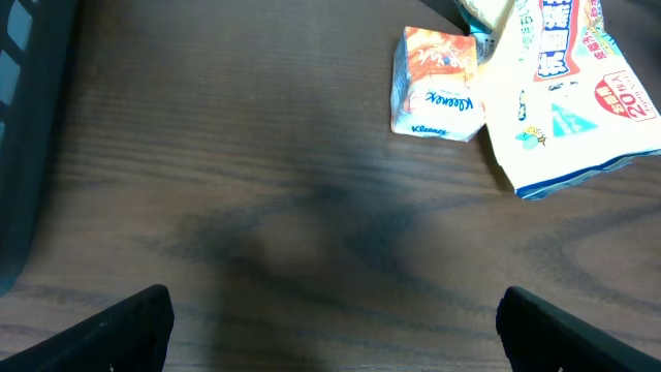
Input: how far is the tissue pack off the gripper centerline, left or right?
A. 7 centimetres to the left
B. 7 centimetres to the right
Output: B. 7 centimetres to the right
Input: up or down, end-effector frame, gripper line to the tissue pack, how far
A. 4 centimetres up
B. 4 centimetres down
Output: A. 4 centimetres up
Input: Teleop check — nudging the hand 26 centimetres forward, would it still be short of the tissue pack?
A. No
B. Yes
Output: A. No
